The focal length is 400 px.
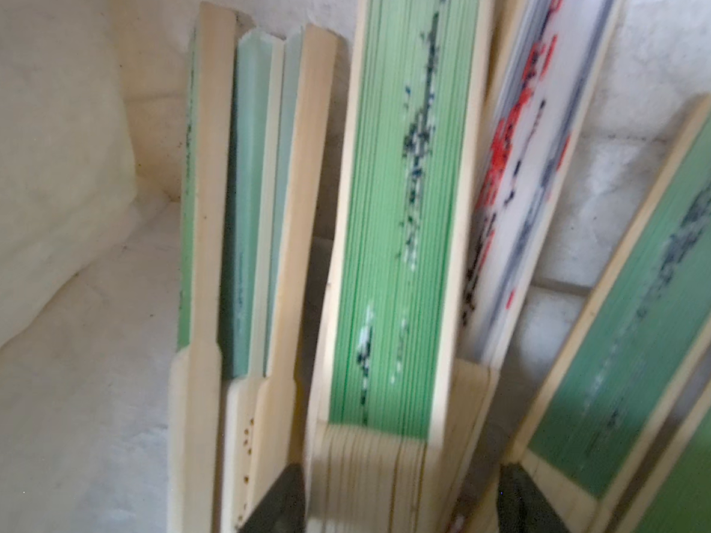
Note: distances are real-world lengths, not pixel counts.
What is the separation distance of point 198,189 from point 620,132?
0.123m

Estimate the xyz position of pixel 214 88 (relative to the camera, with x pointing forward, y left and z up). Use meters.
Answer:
(0.126, 0.040, 0.049)

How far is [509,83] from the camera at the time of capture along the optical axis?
92mm

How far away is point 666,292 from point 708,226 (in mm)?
18

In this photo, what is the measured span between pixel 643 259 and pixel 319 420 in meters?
0.088

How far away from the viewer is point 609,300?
3.80 inches

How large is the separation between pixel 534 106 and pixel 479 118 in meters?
0.017

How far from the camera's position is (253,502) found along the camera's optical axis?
118 mm

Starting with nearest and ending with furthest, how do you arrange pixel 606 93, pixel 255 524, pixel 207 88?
pixel 255 524 → pixel 606 93 → pixel 207 88

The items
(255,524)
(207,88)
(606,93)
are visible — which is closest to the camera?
(255,524)

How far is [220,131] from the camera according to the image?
127 mm

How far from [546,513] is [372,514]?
0.038 meters

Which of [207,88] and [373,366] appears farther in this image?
[207,88]

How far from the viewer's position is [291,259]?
0.119m

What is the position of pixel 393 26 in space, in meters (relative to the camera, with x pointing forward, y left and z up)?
(0.092, -0.009, 0.052)

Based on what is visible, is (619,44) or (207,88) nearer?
(619,44)

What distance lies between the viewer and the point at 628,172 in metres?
0.106

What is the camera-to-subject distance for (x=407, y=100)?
9.1 cm

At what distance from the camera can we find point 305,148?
0.385ft

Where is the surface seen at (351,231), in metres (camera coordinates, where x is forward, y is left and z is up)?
(0.096, 0.000, 0.008)

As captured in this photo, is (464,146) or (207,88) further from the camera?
(207,88)

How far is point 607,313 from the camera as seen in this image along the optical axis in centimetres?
9.7

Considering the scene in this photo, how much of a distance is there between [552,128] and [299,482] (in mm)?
96
